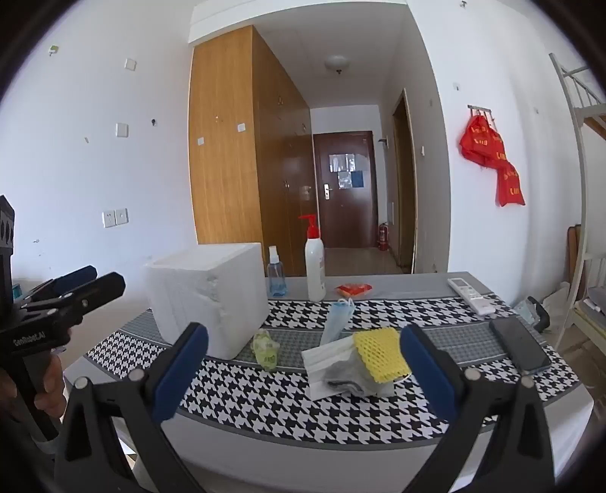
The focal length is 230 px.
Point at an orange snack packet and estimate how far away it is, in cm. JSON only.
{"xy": [354, 290], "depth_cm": 52.8}
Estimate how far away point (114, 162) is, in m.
0.90
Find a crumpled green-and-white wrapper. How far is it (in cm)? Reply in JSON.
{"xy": [267, 349], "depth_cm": 32.2}
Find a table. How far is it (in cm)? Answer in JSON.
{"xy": [379, 421], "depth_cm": 21.0}
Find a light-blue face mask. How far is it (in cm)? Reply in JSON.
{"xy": [337, 319], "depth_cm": 33.4}
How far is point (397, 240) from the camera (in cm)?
296.1
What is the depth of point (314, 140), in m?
3.63
